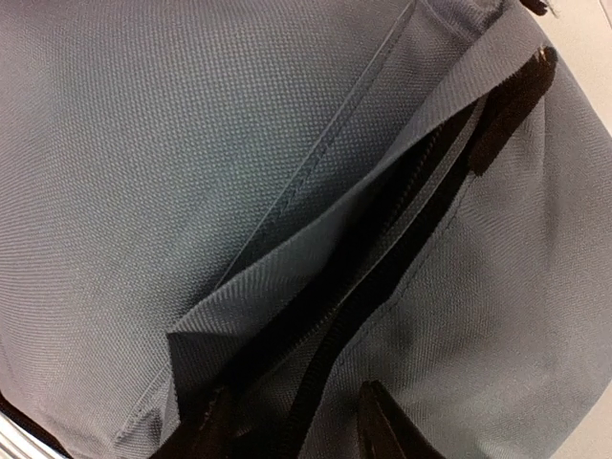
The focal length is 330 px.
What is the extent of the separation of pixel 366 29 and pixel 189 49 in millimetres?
51

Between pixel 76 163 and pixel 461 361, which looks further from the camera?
pixel 461 361

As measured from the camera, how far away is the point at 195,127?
0.080 meters

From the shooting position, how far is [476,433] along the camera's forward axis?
0.107m

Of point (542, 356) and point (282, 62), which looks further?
point (542, 356)

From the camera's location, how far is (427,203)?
0.297ft

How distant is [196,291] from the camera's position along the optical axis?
85mm

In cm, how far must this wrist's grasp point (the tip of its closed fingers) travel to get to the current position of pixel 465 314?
5.9

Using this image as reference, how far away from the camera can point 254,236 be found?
8.5cm

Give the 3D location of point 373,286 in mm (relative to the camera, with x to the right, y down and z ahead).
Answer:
(21, 16, 93)

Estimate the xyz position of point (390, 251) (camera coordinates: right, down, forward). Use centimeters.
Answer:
(2.6, 0.6, 9.1)

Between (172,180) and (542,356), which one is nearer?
(172,180)

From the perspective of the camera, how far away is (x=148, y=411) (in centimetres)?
9.0

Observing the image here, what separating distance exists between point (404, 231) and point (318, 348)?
4.2cm

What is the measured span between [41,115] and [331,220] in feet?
0.310

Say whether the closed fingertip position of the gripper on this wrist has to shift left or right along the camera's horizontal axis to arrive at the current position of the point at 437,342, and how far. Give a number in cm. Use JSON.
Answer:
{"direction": "right", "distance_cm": 4.4}

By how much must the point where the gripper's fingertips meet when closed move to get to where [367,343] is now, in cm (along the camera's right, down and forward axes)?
(1.9, -1.7, 0.1)

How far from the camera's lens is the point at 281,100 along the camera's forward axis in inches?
3.18

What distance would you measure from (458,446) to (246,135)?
143 millimetres

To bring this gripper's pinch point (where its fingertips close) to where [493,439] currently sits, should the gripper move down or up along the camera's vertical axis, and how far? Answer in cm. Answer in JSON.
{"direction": "down", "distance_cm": 4.3}

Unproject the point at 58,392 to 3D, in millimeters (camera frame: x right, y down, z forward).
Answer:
(-92, 62, 92)

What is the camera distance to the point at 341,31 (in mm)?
82

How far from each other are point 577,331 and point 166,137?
17.2cm

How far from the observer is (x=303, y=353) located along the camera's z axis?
0.297ft
